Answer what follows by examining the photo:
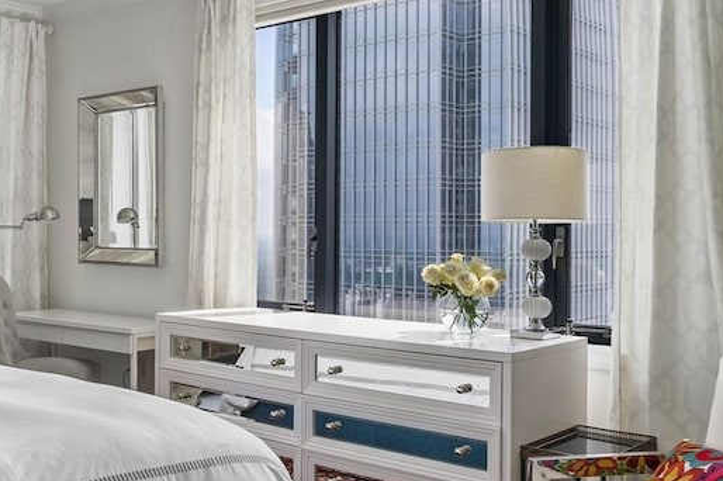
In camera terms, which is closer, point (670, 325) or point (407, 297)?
point (670, 325)

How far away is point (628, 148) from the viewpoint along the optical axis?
2895mm

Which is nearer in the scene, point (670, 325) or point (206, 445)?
point (206, 445)

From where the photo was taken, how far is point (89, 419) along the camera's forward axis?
1.85 meters

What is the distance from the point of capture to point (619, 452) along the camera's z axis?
8.81 feet

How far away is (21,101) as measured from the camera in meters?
5.25

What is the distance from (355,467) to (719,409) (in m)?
1.32

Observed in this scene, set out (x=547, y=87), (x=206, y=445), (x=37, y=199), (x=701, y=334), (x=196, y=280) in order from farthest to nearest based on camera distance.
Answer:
(x=37, y=199) → (x=196, y=280) → (x=547, y=87) → (x=701, y=334) → (x=206, y=445)

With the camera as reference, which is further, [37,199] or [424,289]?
[37,199]

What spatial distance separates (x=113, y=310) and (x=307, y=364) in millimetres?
2160

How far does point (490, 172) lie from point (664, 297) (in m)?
0.73

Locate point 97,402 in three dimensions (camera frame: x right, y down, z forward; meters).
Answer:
(-0.64, 0.40, 2.06)

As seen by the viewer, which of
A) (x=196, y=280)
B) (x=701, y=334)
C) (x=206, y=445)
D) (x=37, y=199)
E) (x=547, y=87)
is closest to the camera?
(x=206, y=445)

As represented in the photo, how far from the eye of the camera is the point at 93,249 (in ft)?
16.7

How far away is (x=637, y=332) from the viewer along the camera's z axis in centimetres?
284

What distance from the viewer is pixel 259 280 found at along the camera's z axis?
4.47 m

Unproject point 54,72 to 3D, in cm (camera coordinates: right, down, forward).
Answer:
(-198, -109, 541)

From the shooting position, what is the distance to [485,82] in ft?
11.9

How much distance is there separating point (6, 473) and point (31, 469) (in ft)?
0.16

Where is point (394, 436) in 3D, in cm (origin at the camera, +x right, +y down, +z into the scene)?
(12, 70, 294)

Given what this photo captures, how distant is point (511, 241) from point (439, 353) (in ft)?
2.92

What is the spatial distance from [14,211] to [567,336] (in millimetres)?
3719

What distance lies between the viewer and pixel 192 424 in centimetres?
193
